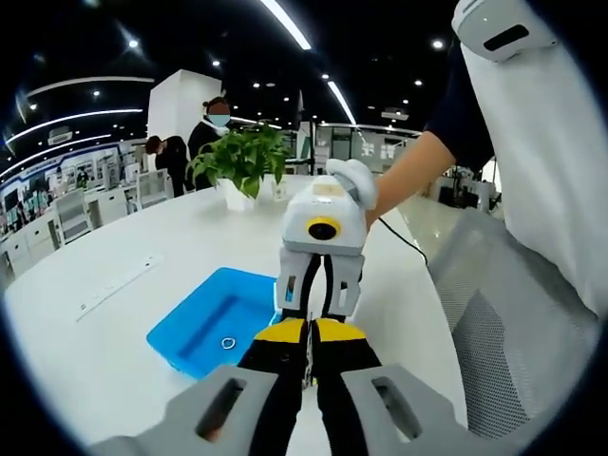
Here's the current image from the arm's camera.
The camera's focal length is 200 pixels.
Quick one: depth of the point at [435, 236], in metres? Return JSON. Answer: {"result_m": 2.725}
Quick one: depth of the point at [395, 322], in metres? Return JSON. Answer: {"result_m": 0.246}
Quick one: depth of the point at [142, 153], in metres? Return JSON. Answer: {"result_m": 3.650}
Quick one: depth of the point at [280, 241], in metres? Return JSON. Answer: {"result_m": 0.498}
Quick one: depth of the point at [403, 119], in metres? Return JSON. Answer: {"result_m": 4.723}
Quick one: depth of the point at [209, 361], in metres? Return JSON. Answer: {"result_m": 0.175}
